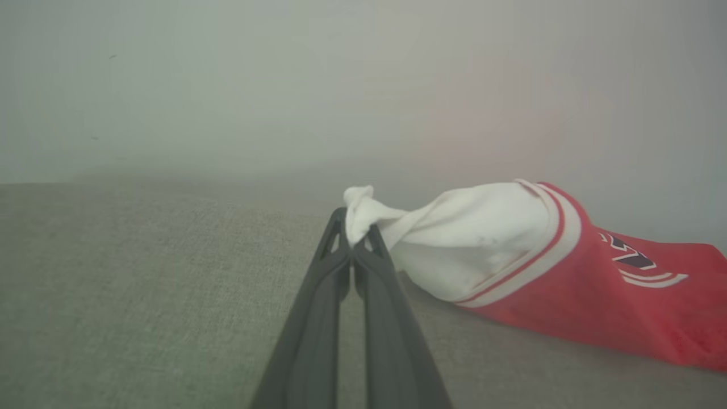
> Please tell me the depth of pixel (229,229) as seen from the camera. (Unit: millimetres)
About 211 millimetres.
> Estimate the true distance between pixel (334,201) and pixel (229,229). (Unit: millimetres)
About 194 millimetres.
> what is distance of pixel (464,180) to the camera
(Unit: millimetres)
About 357 millimetres.
> Which of these two is further from the camera: pixel (161,286), pixel (294,36)?
Pixel (294,36).
> I'm trying to figure out if pixel (118,387) or pixel (638,72) is closer to the camera. Which?
Pixel (118,387).
> If you stretched a string from pixel (161,286) straight to pixel (638,72), how long would it be (millimetres)?
About 445 millimetres.
